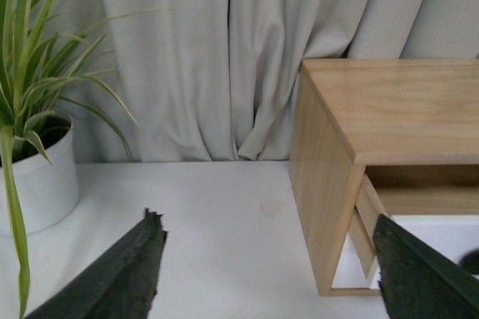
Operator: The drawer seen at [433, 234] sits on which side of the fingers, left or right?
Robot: right
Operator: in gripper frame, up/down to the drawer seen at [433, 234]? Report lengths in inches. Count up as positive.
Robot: -3.9
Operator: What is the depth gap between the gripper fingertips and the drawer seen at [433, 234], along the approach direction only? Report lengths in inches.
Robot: 4.1
